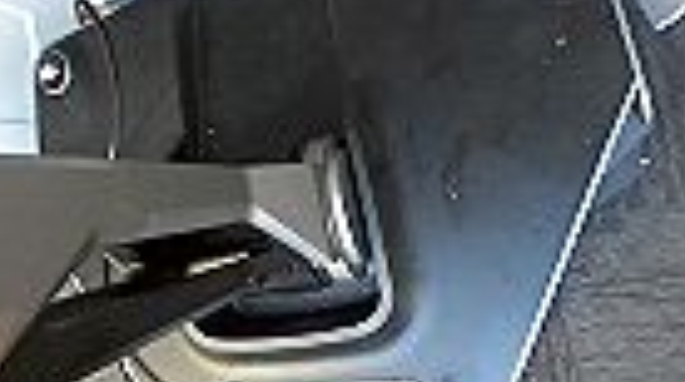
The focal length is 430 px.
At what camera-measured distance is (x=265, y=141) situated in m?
0.47

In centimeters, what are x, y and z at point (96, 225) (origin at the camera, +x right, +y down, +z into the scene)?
(-8.4, 1.2, 14.2)

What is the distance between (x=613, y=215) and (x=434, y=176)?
14.34 inches

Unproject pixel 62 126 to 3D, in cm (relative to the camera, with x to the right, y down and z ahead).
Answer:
(-35.7, -8.2, 52.6)

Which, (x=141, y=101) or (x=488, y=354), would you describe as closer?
(x=488, y=354)

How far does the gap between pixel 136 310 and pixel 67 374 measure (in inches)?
1.42

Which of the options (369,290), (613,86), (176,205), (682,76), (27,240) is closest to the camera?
(27,240)

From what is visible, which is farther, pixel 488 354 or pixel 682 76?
pixel 682 76

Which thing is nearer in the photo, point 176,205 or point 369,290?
point 176,205

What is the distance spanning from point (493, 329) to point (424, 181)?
0.14 metres

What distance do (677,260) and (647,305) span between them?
0.229 ft

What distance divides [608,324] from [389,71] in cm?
48.3

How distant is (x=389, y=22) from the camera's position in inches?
16.57

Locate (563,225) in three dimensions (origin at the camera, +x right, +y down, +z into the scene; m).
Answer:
(0.179, 0.028, 0.366)

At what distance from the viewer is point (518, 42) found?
0.39 m

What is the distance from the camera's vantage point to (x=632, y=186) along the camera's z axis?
61.2 centimetres

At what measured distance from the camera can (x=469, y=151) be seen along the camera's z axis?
1.278ft

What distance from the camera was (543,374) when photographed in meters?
0.65

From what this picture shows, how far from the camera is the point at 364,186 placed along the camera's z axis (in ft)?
1.24

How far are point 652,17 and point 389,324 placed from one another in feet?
1.55

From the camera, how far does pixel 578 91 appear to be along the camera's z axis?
37.1 cm

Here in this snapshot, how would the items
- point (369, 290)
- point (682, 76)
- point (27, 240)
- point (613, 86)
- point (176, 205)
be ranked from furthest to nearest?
point (682, 76)
point (369, 290)
point (613, 86)
point (176, 205)
point (27, 240)

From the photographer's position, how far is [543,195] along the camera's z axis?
37.1cm
